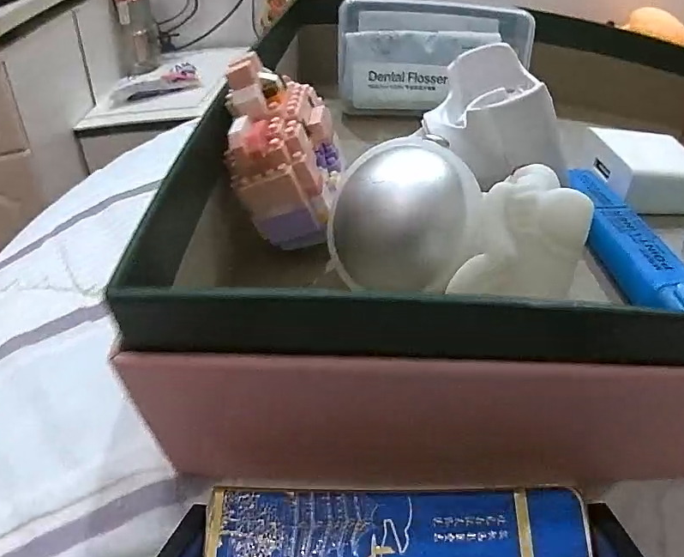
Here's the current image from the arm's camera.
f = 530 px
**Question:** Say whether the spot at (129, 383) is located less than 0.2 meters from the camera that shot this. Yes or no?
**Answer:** Yes

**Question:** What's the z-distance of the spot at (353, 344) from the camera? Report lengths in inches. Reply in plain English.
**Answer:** Looking through the camera, the spot at (353, 344) is about 3.5 inches away.

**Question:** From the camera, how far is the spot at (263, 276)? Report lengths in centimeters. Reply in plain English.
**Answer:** The camera sees the spot at (263, 276) at a depth of 16.6 centimeters.

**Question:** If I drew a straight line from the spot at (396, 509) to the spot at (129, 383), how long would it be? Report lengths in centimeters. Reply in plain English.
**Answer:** In the real scene, the spot at (396, 509) and the spot at (129, 383) are separated by 5.8 centimeters, point to point.

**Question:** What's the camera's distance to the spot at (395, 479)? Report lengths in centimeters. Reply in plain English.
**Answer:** The spot at (395, 479) lies at roughly 11.5 centimeters from the camera.

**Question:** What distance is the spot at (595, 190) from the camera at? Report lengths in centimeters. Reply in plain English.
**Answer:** From where the picture was taken, the spot at (595, 190) is about 18.5 centimeters away.

